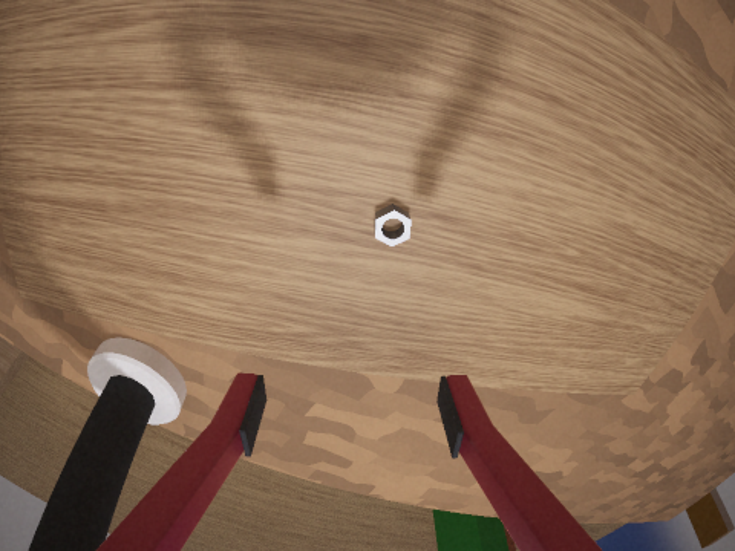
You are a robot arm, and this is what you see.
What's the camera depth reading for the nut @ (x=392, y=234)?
218 millimetres
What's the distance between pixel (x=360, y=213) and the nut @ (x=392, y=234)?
22 millimetres
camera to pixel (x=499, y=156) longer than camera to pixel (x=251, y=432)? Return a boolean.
True
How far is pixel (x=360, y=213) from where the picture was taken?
215 millimetres
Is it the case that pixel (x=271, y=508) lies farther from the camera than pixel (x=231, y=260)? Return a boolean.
True
